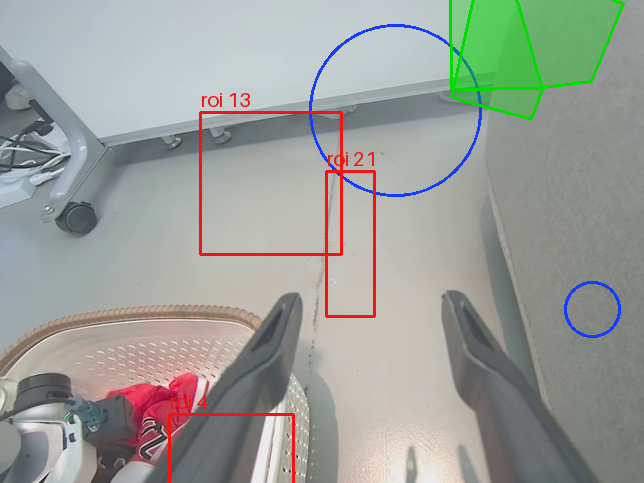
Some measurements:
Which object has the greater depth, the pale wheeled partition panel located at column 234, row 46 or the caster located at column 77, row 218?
The caster.
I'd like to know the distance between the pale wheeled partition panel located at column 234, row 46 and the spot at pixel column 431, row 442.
0.588 m.
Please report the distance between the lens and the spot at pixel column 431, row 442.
0.325 m.
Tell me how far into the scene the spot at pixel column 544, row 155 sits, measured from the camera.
0.196 m.
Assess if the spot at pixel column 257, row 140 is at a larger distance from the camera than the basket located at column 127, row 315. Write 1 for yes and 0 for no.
1
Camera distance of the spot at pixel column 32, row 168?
0.841 m.
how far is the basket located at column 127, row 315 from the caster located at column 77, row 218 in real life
0.429 m.
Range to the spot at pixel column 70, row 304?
0.572 m.
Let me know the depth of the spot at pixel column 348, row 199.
0.547 m.
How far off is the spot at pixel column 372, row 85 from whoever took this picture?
0.576 m.
